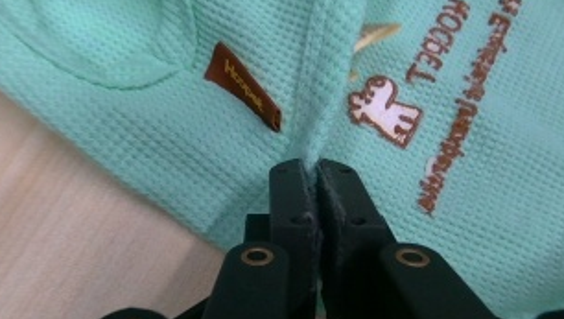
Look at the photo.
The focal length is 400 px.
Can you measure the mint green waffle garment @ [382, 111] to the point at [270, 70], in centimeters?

~3.6 centimeters

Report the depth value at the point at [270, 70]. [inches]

~4.7 inches

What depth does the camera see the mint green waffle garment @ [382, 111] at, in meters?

~0.123 meters

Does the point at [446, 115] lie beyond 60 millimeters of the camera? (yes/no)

yes

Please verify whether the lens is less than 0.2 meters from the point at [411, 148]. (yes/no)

yes

